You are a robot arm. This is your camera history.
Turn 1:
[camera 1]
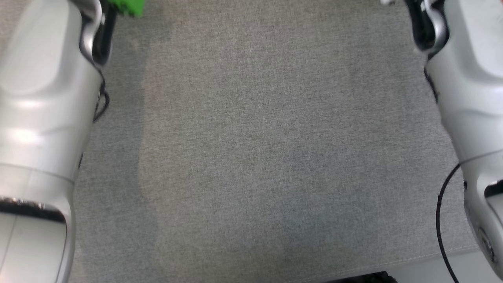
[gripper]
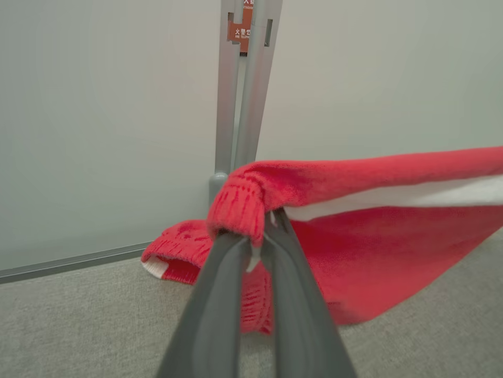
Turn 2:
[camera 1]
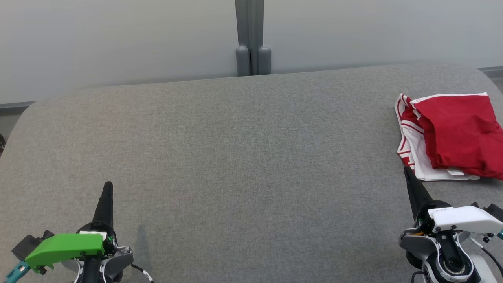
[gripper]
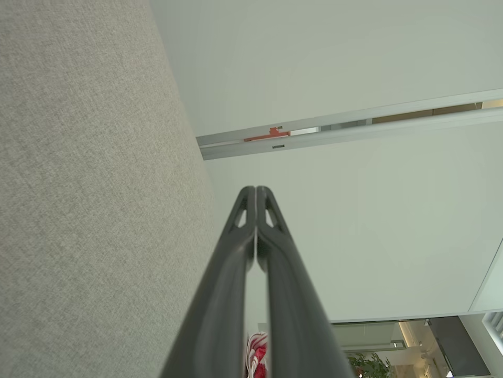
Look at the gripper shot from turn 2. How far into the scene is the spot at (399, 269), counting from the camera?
~97.2 cm
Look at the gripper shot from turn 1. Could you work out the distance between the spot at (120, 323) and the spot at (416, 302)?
~20.5 cm
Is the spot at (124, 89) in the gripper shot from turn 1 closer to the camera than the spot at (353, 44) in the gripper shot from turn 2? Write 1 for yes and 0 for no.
1
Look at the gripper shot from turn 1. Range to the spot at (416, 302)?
~19.0 cm
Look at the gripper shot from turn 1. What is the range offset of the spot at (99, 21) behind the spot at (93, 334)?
~13.8 cm
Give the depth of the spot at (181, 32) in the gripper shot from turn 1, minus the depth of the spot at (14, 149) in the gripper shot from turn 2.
18.2 cm
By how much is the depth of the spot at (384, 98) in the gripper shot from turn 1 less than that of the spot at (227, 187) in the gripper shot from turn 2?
35.4 cm
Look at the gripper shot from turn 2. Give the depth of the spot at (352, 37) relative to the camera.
~58.0 cm
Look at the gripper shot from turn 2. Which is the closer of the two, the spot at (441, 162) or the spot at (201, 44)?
the spot at (201, 44)
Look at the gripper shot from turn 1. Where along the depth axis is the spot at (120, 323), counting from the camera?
~15.2 cm
